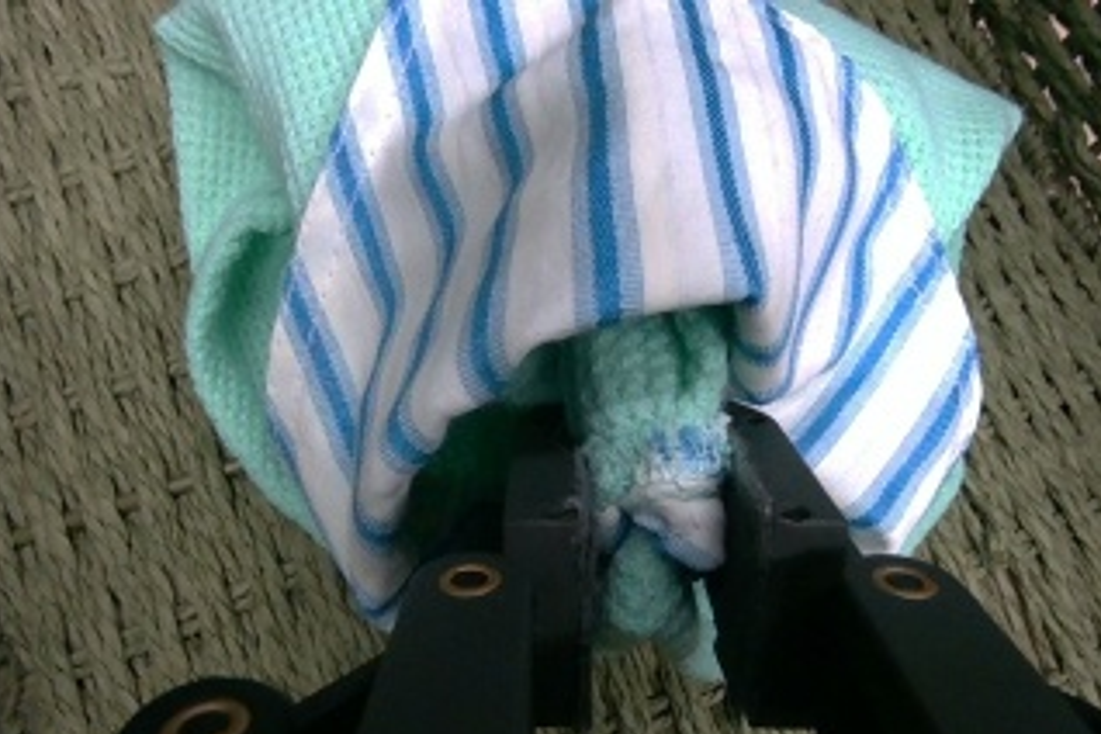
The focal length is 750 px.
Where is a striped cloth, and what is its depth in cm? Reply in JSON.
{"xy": [618, 160], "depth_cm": 7.4}
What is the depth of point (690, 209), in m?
0.073
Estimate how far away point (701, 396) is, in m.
0.089
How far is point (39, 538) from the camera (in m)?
0.147
